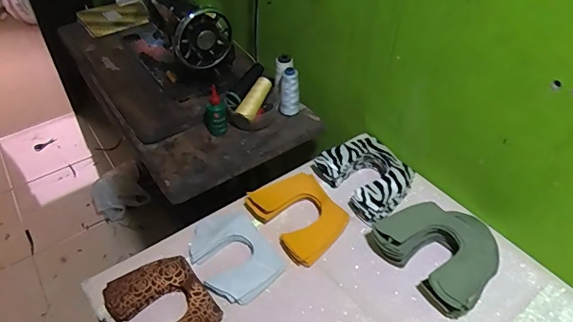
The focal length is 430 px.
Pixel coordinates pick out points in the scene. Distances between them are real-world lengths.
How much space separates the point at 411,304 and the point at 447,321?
0.05m

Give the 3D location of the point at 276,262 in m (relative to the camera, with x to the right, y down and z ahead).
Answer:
(-0.018, 0.163, 0.707)

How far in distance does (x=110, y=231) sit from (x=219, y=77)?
99.5 cm

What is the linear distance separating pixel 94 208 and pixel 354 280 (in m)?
1.35

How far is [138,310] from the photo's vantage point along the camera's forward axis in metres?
0.64

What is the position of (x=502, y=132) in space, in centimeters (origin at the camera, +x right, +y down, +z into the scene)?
(33.0, -4.5, 67.6)

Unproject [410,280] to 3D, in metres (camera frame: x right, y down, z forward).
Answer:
(0.193, 0.186, 0.695)

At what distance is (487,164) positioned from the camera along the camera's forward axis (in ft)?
2.36

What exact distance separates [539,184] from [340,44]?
0.46 meters

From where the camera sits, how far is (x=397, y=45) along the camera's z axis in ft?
2.54

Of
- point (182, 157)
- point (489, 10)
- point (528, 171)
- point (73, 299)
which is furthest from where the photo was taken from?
point (73, 299)

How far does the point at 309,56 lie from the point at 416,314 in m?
0.61

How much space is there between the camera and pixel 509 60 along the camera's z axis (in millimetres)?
616

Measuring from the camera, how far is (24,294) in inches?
58.77

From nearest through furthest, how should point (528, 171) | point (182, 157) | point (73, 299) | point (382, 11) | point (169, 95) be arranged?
point (528, 171) → point (382, 11) → point (182, 157) → point (169, 95) → point (73, 299)

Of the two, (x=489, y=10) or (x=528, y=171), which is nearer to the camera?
(x=489, y=10)

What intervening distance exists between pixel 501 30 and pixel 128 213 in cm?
148.3

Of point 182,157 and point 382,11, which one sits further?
point 182,157

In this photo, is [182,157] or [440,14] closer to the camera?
[440,14]

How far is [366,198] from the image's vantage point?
0.76 meters

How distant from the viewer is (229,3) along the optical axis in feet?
3.96

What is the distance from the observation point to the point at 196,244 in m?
0.71

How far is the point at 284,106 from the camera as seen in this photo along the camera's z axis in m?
0.99
